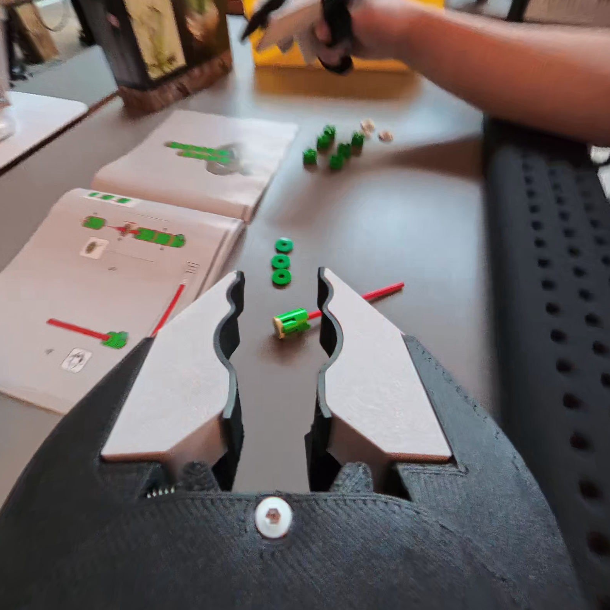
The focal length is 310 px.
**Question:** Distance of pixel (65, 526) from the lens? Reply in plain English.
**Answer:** Its depth is about 2.0 inches.

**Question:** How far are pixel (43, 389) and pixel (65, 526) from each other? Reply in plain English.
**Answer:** Approximately 7.5 inches.

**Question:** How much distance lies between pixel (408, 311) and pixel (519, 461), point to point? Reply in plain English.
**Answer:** That's roughly 7.1 inches.

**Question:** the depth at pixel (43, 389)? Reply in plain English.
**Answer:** Looks like 7.5 inches.

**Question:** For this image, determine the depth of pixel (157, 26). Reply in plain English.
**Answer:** It's about 14.4 inches away.

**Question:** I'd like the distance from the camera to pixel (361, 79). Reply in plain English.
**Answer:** Its depth is about 19.0 inches.

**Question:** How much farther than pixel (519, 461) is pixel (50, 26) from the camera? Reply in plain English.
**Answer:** Pixel (50, 26) sits 89.7 inches further back.

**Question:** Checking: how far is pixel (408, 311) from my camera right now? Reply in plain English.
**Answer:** The camera is 9.4 inches from pixel (408, 311).

